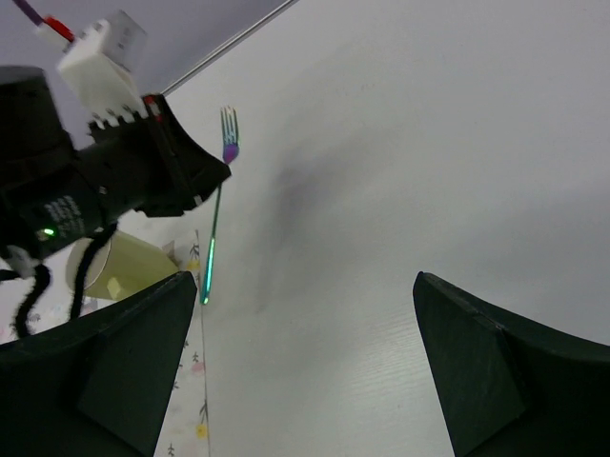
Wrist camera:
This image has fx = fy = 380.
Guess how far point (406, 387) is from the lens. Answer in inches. Roughly 12.1 in.
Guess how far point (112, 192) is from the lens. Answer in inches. Roughly 10.4 in.
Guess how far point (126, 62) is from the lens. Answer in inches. Roughly 10.6 in.
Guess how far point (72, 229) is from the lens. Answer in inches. Roughly 9.5 in.
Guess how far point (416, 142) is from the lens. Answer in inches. Roughly 15.1 in.
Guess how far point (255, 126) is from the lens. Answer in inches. Roughly 20.5 in.
